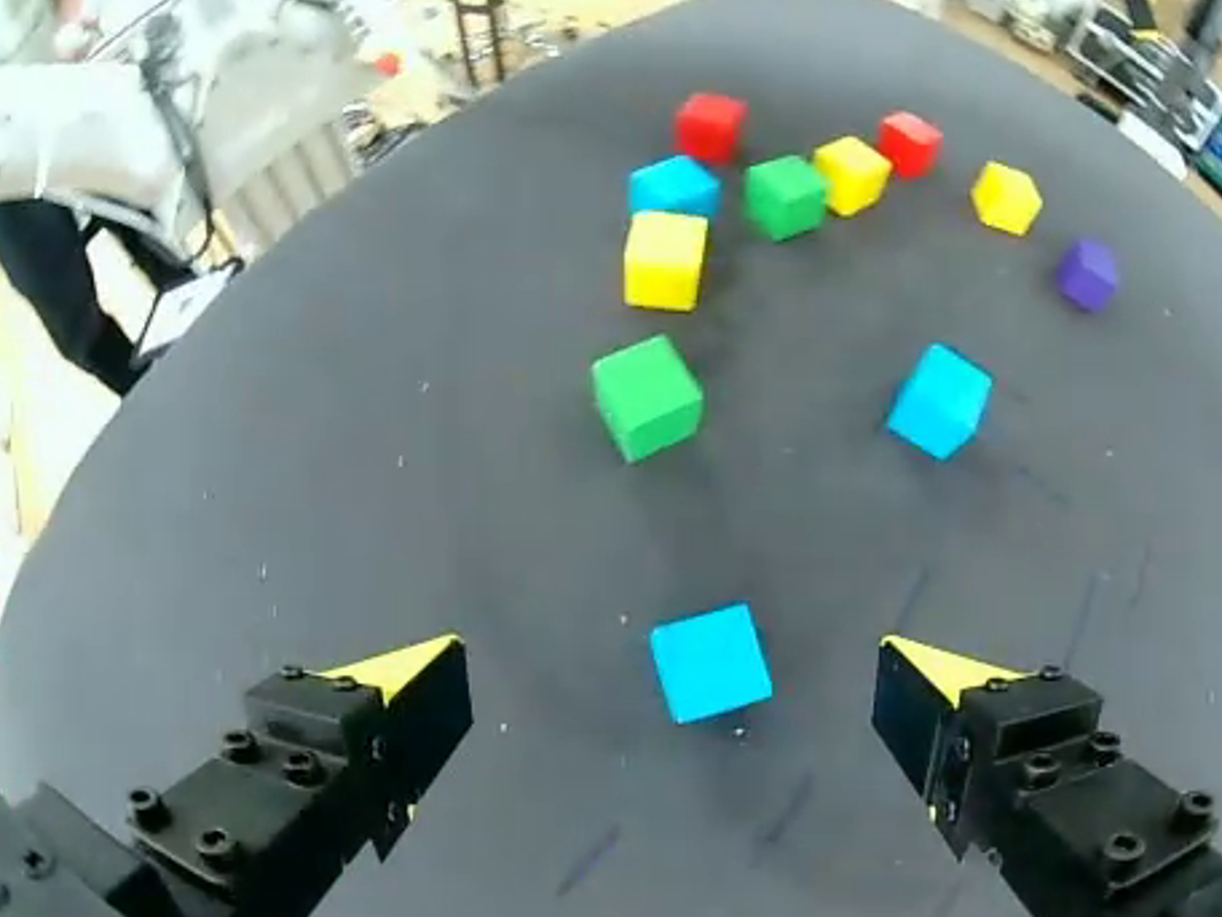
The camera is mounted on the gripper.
[request] which of the blue cube at (708, 655) and the red cube at (909, 143) does the camera see from farther away
Answer in a sentence.
[reply] That would be the red cube.
[request] To pick up the blue cube at (708, 655), how wide is it across? Round it. Tell me briefly.
[reply] The blue cube at (708, 655): about 3 centimetres.
[request] how wide would u say the yellow cube at (665, 239) is
Round it. Tell me briefly.
[reply] Maybe 3 centimetres.
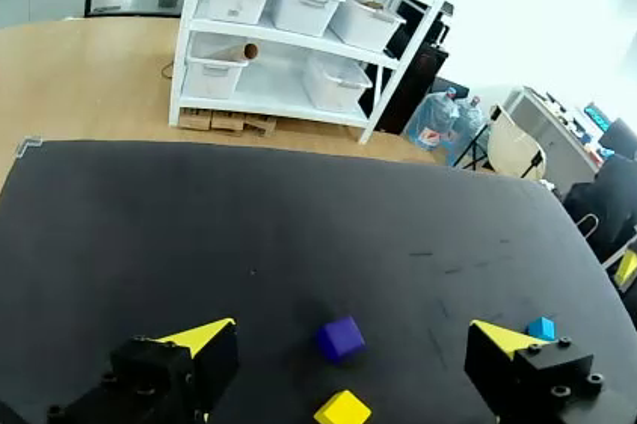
[request] which of the yellow cube at (344, 412) and the small purple cube at (338, 338) does the camera see from farther away
Answer in a sentence.
[reply] That would be the small purple cube.
[request] To pick up the small purple cube at (338, 338), how wide is it across? Round it. Tell me briefly.
[reply] The small purple cube at (338, 338): about 4 centimetres.
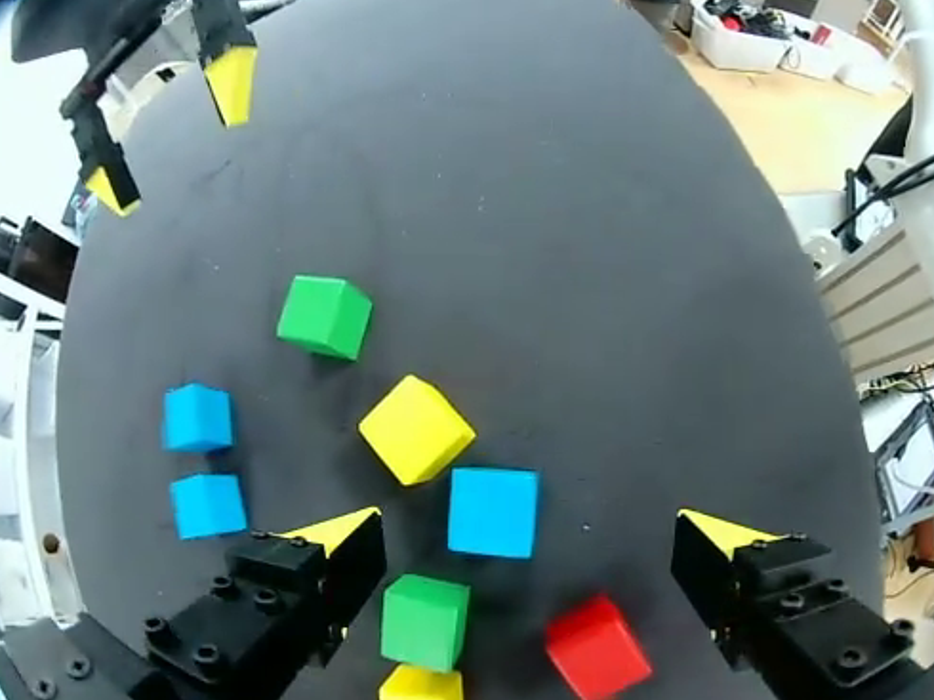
[request] To pick up the bright blue cube at (494, 502), how wide is it across? Round it. Tell me briefly.
[reply] The bright blue cube at (494, 502): about 3 centimetres.
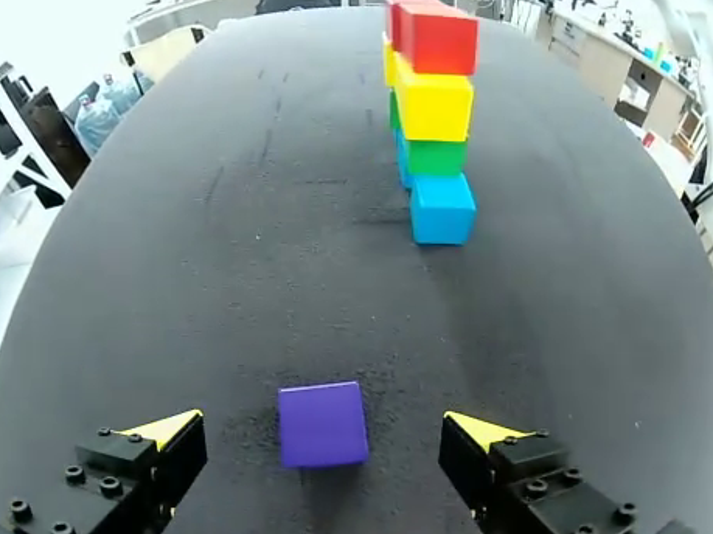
[request] To pick up the purple cube at (322, 418), how wide is it across? Round it. Tell me briefly.
[reply] The purple cube at (322, 418): about 3 centimetres.
